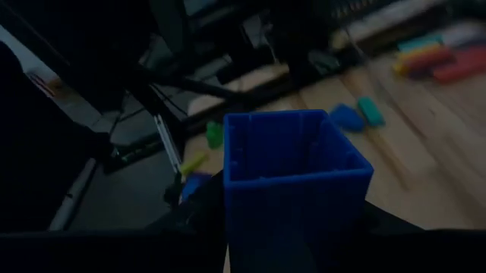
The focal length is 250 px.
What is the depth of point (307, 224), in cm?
6.6
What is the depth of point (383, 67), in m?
0.541
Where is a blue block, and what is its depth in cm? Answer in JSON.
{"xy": [292, 144], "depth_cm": 8.4}
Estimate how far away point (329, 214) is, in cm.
6.6
